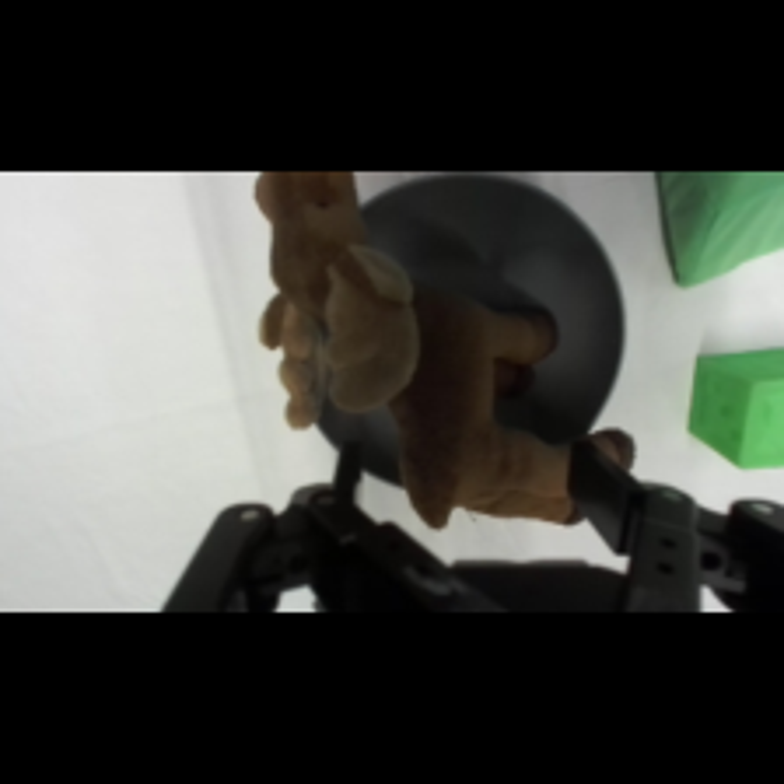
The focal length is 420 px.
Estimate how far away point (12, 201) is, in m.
0.27
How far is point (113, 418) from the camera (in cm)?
31.9
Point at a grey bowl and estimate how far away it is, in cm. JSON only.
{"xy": [509, 246], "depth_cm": 24.1}
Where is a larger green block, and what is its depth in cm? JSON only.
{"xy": [740, 397], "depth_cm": 24.1}
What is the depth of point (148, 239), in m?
0.27
